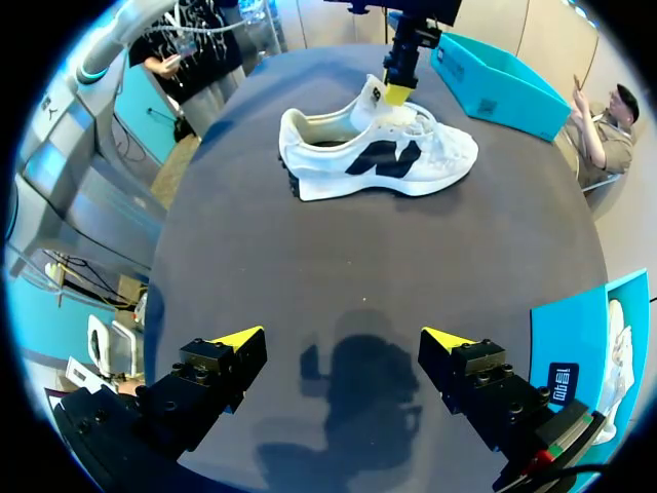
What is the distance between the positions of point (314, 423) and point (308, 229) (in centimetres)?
25.4

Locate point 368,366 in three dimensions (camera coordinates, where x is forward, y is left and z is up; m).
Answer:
(0.222, -0.029, -0.130)

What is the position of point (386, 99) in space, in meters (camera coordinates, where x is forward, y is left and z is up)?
(0.192, -0.048, 0.169)

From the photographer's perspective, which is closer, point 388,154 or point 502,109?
point 388,154

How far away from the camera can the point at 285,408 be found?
0.21 m

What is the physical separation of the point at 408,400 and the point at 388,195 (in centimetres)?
26.9

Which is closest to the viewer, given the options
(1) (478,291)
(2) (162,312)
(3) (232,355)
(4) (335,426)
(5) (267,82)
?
(3) (232,355)

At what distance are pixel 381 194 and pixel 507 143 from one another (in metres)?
0.34

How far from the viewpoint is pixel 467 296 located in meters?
0.24

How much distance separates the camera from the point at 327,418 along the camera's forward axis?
0.663 ft

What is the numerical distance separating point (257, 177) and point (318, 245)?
175 millimetres

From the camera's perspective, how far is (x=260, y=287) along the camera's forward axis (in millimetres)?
267

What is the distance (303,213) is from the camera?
29.8cm

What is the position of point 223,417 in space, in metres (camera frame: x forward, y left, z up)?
(0.204, 0.170, -0.234)

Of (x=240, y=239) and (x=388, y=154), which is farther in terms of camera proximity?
(x=240, y=239)

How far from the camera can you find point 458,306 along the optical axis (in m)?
0.23

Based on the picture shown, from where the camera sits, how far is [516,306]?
0.22 meters

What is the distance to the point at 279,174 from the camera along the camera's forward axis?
329mm

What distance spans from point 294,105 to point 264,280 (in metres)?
0.40

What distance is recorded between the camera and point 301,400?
213mm

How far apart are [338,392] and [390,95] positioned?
0.34 m

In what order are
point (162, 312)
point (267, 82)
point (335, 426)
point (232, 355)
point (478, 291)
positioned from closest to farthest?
1. point (232, 355)
2. point (335, 426)
3. point (478, 291)
4. point (162, 312)
5. point (267, 82)

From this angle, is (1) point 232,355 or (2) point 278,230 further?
(2) point 278,230
